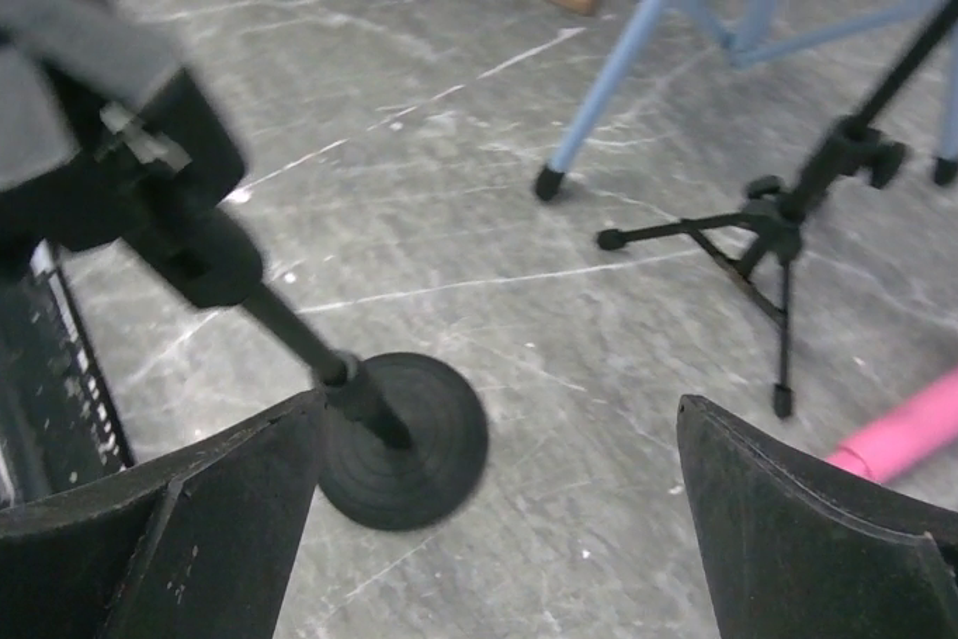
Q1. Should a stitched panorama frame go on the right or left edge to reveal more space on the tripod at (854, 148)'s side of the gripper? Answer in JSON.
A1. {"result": "right"}

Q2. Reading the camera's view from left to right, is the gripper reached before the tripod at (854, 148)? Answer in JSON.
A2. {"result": "yes"}

